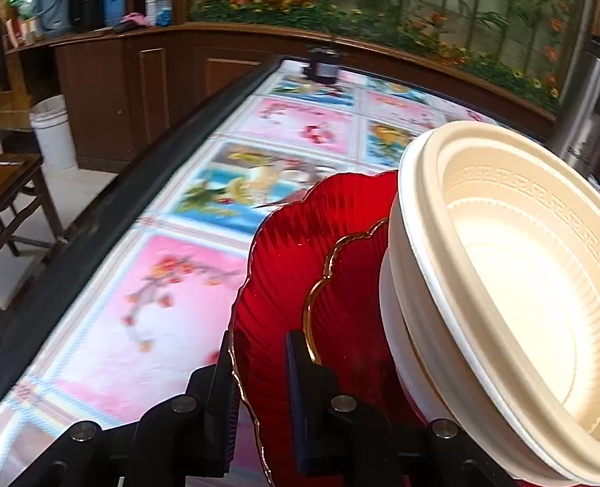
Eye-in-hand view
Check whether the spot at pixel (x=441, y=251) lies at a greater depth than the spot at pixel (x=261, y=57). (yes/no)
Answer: No.
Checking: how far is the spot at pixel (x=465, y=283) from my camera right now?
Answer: 7.3 cm.
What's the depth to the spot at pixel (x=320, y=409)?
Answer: 7.7 cm.
